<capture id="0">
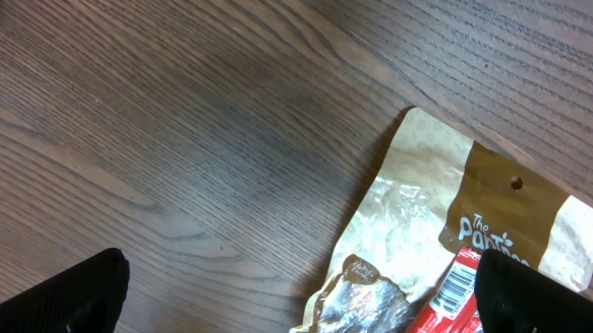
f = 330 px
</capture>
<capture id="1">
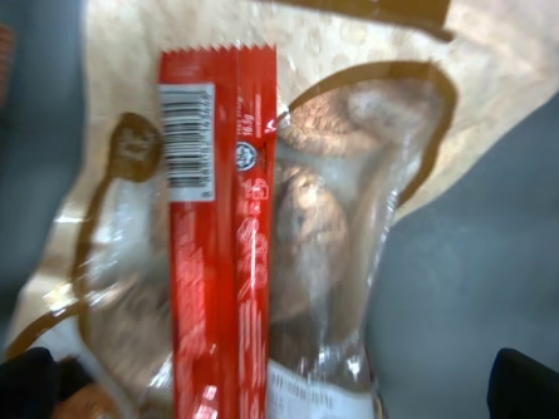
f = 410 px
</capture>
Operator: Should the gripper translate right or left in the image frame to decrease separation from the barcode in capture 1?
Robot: Left
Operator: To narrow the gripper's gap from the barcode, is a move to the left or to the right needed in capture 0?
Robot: Right
